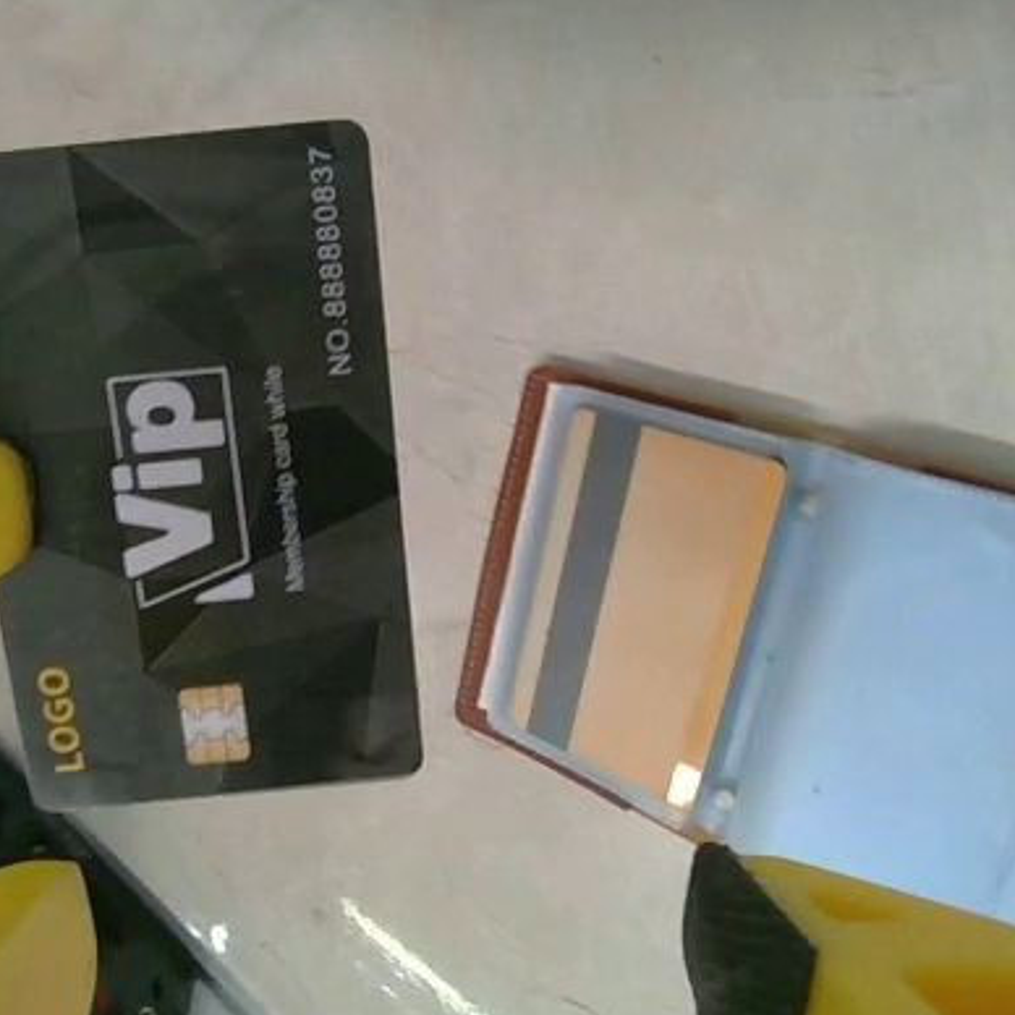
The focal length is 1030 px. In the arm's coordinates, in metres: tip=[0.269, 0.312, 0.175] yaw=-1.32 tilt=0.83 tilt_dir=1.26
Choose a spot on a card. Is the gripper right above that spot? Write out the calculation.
Card: pixel (166, 299)
Where the gripper would land: (920, 662)
Error right in the image: about -0.043 m
Error up in the image: about 0.061 m
Image right, in the arm's axes = (cos(yaw), sin(yaw)) = (cos(-1.32), sin(-1.32)) = (0.248, -0.969)
Image up, in the arm's axes = (-sin(yaw), cos(yaw)) = (0.969, 0.248)
Move = error right * image right + error up * image up = -0.043 * (0.248, -0.969) + 0.061 * (0.969, 0.248) = (0.048, 0.057) m
Target = tip + move = (0.269, 0.312) + (0.048, 0.057) = (0.317, 0.369) m
Distance to move = sqrt(0.048^2 + 0.057^2) = 0.075 m
Lined up (within 0.02 m)? 0.075 >= 0.02, so no
